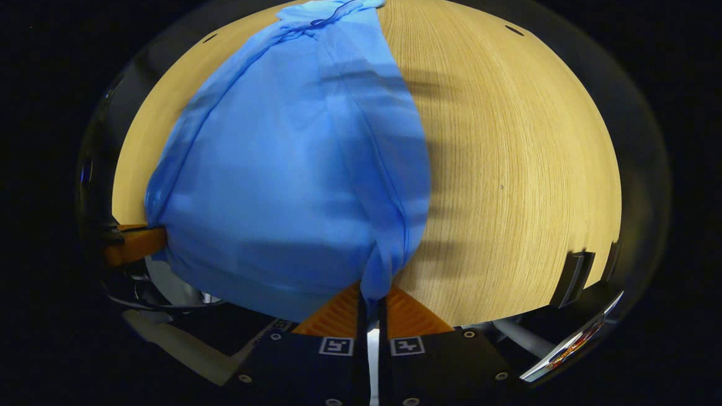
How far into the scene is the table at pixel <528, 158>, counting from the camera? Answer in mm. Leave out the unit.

131

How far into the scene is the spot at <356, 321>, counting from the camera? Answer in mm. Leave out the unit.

85

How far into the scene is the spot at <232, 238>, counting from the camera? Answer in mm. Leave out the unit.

142

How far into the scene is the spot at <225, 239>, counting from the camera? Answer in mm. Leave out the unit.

142

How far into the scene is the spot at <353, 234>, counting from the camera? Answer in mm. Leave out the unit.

134

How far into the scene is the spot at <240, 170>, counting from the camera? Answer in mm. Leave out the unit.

146

